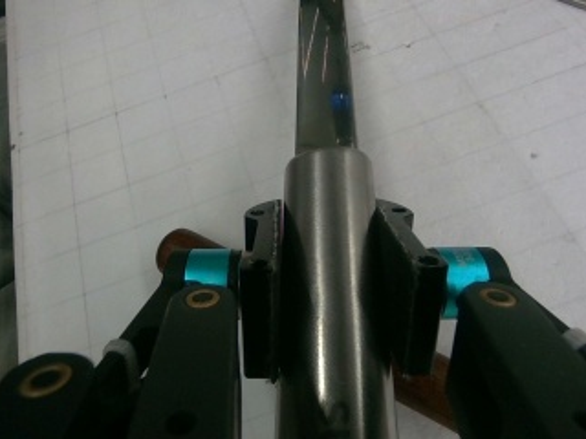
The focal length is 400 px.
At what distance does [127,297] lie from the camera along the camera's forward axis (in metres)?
0.144

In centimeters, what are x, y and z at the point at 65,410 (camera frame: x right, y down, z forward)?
(-2.9, 2.4, 4.9)

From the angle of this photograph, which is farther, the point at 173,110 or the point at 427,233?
the point at 173,110

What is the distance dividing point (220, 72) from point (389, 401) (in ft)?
0.505

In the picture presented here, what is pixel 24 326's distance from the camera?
144mm

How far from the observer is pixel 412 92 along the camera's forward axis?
0.533 ft

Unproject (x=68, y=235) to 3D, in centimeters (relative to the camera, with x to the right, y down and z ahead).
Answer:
(-9.0, 0.6, 15.7)

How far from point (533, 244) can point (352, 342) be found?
91 millimetres

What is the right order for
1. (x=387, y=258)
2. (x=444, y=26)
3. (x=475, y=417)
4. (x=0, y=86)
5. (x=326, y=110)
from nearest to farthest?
1. (x=475, y=417)
2. (x=387, y=258)
3. (x=326, y=110)
4. (x=444, y=26)
5. (x=0, y=86)

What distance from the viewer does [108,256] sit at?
0.151 metres

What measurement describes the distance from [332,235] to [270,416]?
71 millimetres

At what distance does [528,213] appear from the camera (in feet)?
0.453

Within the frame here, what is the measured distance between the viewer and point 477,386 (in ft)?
0.210

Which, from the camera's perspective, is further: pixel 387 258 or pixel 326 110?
pixel 326 110

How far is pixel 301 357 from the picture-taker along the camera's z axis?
77 millimetres

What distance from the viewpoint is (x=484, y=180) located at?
145 mm

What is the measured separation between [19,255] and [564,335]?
179 mm
